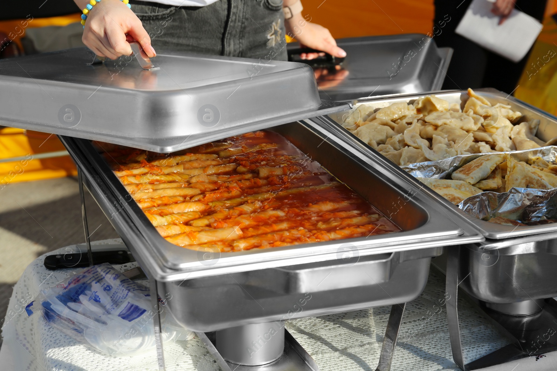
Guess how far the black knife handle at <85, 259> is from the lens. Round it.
1.11 meters
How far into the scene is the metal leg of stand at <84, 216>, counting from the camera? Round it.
1.04 meters
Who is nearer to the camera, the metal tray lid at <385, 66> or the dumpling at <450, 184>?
the dumpling
